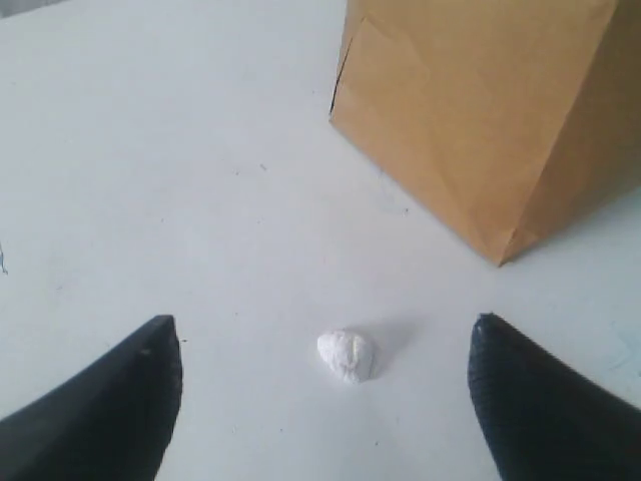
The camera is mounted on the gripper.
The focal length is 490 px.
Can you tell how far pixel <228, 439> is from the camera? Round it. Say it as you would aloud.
twenty-one centimetres
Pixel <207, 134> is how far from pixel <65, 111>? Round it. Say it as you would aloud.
eleven centimetres
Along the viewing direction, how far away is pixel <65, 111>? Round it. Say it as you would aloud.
thirty-five centimetres
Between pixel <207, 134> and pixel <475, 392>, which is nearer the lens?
pixel <475, 392>
